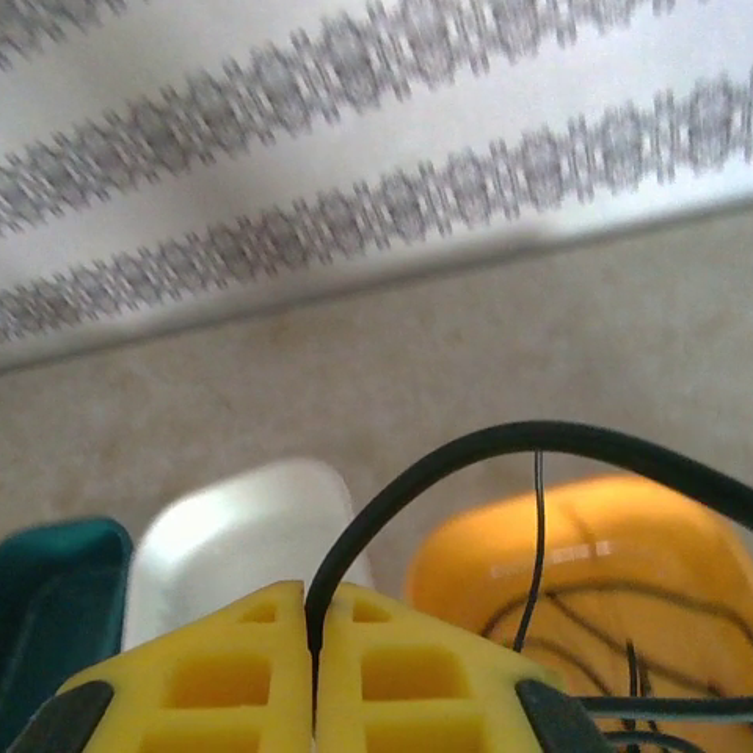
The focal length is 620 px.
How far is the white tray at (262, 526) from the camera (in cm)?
42.6
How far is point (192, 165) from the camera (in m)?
0.549
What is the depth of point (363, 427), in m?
0.505
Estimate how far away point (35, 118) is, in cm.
53.4
